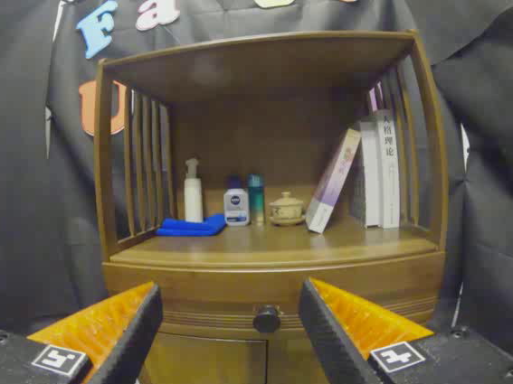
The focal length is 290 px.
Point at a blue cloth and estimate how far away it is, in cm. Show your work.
Position in the image: (176, 228)
Endpoints: (156, 230), (225, 223)
Apparent span = √((225 − 156)² + (230 − 223)²) = 69 px
Real span ≈ 15.6 cm
Distance from the camera = focal length × real span ÷ apparent span = 290 × 15.6 ÷ 69 = 65.6 cm
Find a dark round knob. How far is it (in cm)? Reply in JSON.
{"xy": [265, 321], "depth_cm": 34.8}
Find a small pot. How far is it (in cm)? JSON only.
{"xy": [285, 210], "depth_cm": 65.1}
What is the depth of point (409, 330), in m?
0.078
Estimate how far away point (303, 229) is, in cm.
60.0
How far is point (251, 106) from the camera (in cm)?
76.0
